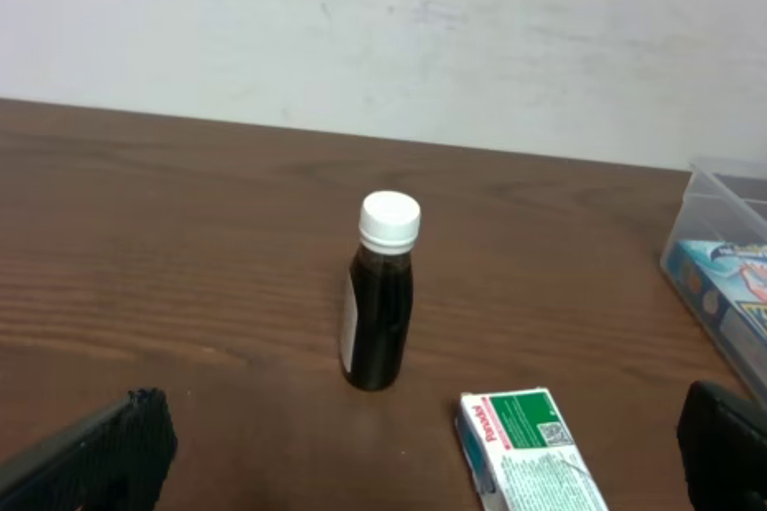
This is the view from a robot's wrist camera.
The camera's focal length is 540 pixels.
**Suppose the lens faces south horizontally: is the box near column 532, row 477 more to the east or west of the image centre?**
west

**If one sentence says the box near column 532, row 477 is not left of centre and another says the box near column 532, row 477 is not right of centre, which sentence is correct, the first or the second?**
the first

